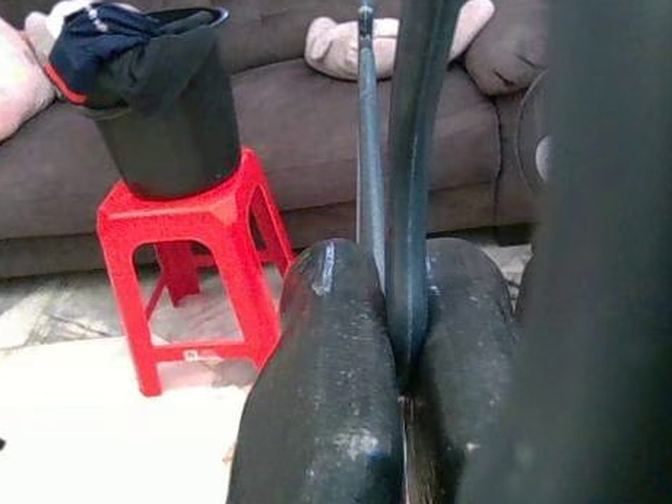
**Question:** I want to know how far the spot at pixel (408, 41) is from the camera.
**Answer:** That's 7.2cm.

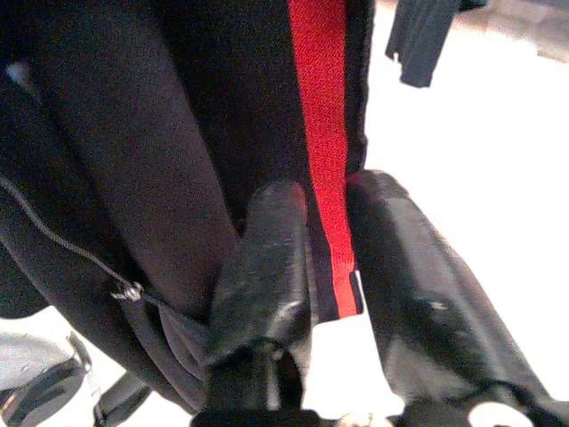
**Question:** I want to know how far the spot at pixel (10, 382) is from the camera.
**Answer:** That's 37.5cm.

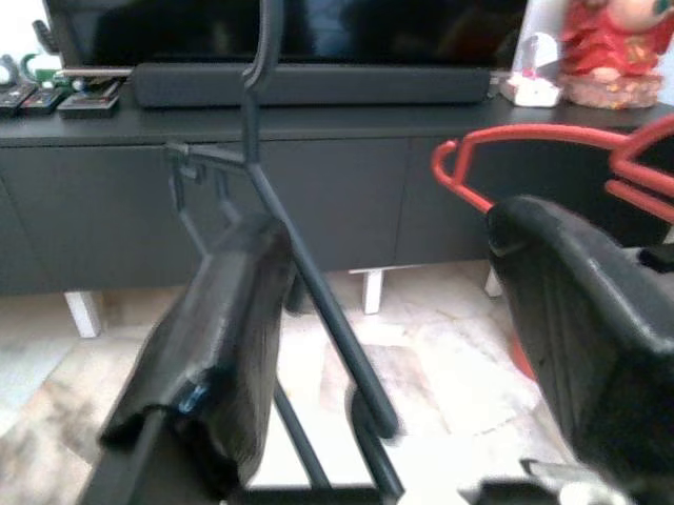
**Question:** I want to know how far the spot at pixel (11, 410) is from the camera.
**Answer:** That's 89.9cm.

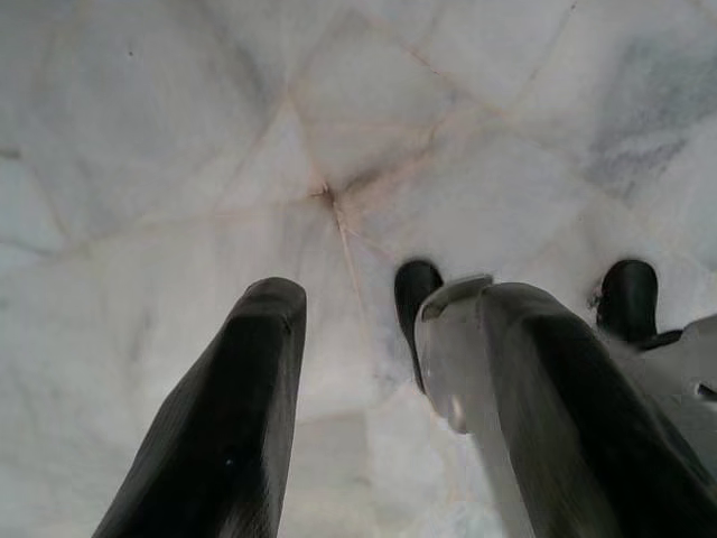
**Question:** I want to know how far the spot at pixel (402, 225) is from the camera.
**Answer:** That's 63.5cm.

